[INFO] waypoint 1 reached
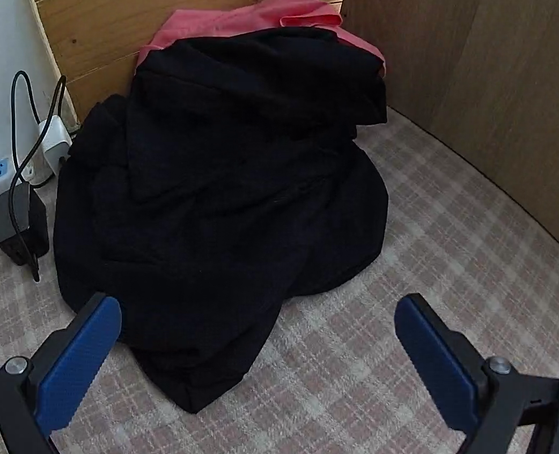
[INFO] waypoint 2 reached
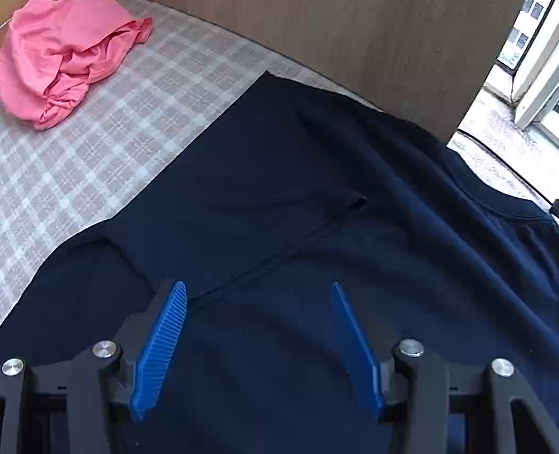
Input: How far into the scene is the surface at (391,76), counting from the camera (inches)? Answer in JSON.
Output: {"result_in": 11.6}
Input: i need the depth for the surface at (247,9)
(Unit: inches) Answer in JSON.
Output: {"result_in": 13.5}
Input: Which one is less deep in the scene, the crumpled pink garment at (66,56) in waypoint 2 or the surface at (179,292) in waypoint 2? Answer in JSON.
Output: {"result": "surface at (179,292) in waypoint 2"}
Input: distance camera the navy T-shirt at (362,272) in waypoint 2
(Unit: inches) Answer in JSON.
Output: {"result_in": 11.5}
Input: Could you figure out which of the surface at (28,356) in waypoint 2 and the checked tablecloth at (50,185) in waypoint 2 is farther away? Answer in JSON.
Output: {"result": "checked tablecloth at (50,185) in waypoint 2"}
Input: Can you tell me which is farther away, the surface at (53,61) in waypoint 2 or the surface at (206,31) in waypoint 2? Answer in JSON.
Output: {"result": "surface at (206,31) in waypoint 2"}
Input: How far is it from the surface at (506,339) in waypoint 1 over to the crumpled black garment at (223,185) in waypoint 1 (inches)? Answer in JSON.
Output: {"result_in": 9.2}
